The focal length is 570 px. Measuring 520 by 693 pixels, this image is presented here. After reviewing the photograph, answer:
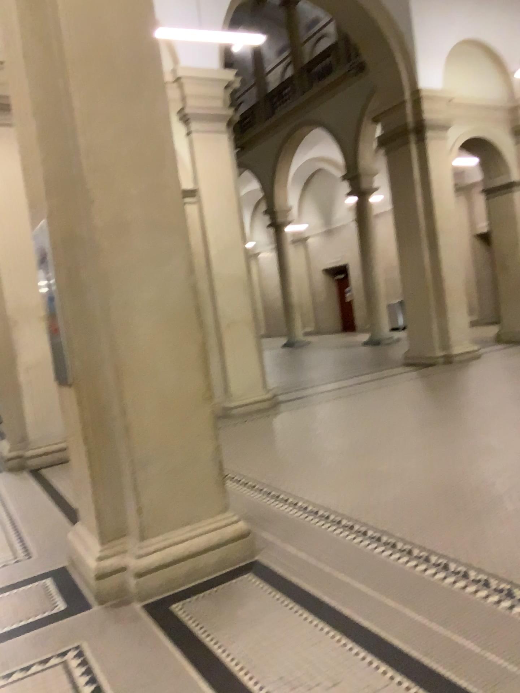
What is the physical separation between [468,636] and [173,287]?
87.5 inches

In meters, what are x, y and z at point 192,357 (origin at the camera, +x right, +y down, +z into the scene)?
(-0.39, 0.11, 3.30)

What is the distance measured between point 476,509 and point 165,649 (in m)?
2.08

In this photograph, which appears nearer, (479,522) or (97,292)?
(97,292)

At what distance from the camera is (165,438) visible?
10.5 ft

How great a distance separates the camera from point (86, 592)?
123 inches

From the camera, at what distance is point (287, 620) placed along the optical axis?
2586mm

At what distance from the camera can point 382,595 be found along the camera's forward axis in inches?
105

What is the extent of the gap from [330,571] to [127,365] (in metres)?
1.54

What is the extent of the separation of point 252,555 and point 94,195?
220 centimetres

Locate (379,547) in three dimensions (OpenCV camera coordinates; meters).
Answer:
(0.68, 1.17, 3.19)

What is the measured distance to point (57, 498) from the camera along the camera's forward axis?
489cm

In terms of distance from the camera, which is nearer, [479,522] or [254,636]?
[254,636]

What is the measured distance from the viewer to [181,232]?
3.29 m

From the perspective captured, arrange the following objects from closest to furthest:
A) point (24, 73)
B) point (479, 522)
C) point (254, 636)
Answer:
1. point (254, 636)
2. point (24, 73)
3. point (479, 522)

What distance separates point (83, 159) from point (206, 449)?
1.74 m

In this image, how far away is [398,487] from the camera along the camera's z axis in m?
4.05

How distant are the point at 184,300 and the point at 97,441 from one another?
945 millimetres

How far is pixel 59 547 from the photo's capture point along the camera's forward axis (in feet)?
12.9

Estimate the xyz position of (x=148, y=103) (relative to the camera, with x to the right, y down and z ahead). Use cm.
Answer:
(-61, -132, 317)

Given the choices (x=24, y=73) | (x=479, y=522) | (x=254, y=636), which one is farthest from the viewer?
(x=479, y=522)

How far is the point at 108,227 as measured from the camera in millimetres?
3082
